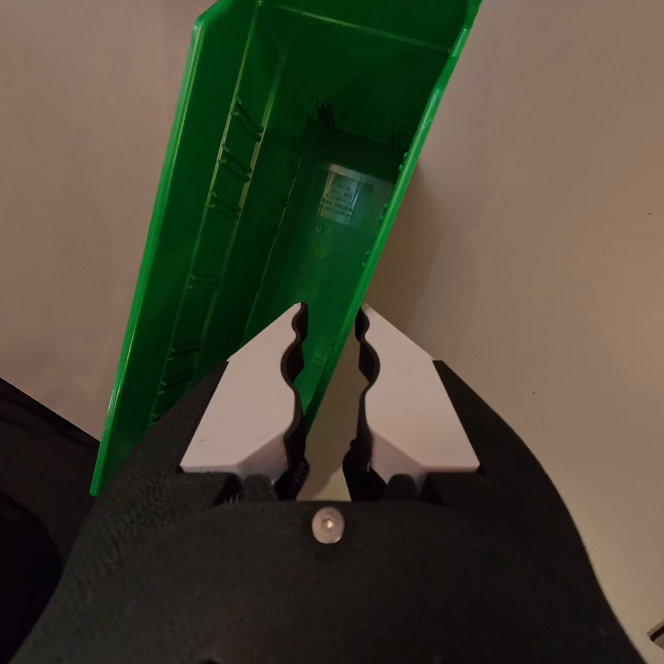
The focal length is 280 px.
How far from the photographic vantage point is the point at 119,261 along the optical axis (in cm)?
25.9

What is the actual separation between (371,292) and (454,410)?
14.9 centimetres

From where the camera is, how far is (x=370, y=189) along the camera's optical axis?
0.646ft

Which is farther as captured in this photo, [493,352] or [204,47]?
[493,352]

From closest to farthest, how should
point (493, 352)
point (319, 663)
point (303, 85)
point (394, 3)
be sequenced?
point (319, 663)
point (394, 3)
point (303, 85)
point (493, 352)

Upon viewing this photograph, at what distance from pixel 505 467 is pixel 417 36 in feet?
0.548

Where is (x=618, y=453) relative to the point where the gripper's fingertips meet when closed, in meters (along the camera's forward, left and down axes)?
(0.041, -0.199, 0.099)

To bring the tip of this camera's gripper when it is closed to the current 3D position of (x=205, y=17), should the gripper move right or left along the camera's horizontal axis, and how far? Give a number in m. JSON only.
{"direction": "left", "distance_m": 0.053}

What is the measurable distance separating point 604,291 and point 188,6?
0.367 metres

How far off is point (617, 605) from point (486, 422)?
0.280 meters

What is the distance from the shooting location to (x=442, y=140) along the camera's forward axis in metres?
0.191

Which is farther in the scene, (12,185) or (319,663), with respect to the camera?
(12,185)

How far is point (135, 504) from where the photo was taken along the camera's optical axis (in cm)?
5.5

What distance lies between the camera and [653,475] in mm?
190

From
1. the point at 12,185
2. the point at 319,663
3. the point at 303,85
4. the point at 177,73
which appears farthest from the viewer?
the point at 12,185

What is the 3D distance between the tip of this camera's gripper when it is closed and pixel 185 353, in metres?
0.099

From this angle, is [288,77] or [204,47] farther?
[288,77]

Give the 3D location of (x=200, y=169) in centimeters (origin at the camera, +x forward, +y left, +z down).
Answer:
(13.6, 6.5, -7.9)

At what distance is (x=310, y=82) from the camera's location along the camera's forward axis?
0.532ft

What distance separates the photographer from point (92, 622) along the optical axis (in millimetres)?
39

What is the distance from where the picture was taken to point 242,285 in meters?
0.200

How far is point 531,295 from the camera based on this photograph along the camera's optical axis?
0.631 ft

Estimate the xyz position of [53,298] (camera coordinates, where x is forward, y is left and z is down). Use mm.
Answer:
(281, 281, -34)

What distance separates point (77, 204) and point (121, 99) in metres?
0.101

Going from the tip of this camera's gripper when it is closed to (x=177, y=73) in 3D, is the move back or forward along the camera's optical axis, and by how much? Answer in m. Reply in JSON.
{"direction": "forward", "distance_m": 0.071}

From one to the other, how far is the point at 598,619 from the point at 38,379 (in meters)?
0.441

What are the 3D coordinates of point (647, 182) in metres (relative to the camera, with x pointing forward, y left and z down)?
(0.171, -0.193, -0.092)
